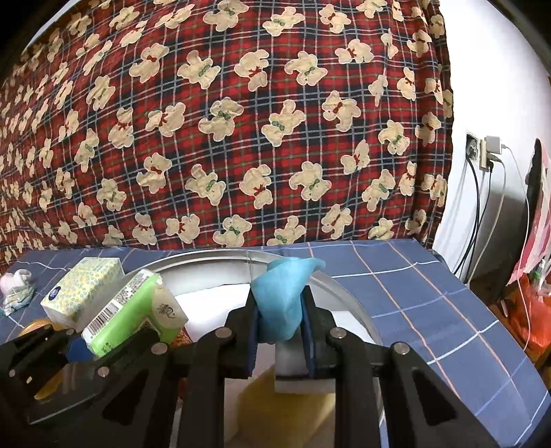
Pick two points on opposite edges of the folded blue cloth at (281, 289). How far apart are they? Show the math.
True span ≈ 4.2 cm
Endpoints: (261, 336), (295, 257)
Span in the image = √((295 − 261)² + (336 − 257)²) = 86 px
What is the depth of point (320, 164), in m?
0.350
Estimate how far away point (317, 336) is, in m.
0.076
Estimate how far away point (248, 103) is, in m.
0.292
